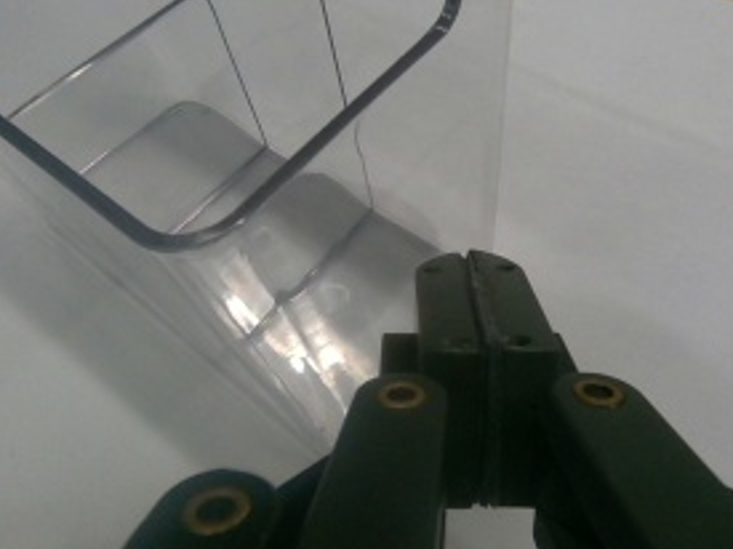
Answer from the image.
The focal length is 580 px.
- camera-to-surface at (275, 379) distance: 12.9 cm
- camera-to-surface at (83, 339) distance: 15.6 cm
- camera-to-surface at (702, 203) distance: 14.8 cm
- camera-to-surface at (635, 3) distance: 19.6 cm
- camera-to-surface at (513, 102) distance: 17.8 cm
